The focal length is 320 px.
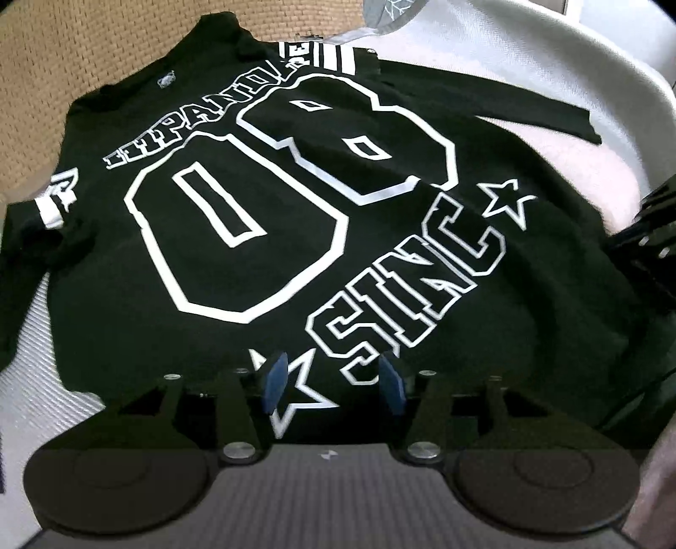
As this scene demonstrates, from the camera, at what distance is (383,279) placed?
7.13 inches

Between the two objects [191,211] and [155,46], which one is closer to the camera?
[191,211]

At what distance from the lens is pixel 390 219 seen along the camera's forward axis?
0.666 ft

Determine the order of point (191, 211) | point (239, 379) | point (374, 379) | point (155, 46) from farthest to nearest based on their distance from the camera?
point (155, 46) > point (191, 211) > point (374, 379) > point (239, 379)

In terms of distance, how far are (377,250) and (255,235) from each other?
0.080 metres

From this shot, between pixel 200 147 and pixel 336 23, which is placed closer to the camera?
pixel 200 147

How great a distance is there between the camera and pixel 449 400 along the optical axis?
0.259ft

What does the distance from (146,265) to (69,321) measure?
2.91 inches

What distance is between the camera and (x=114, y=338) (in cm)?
15.8

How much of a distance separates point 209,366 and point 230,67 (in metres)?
0.426

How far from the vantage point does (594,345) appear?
0.140 m

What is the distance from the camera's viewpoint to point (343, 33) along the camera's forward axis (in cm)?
44.9

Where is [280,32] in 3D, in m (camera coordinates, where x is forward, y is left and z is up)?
(0.398, 0.097, 0.426)

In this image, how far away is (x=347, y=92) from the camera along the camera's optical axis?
0.279 metres

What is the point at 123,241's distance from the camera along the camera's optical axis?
0.198m

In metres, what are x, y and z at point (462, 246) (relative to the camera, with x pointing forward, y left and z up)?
(0.183, -0.076, 0.024)

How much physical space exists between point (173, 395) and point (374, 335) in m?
0.109
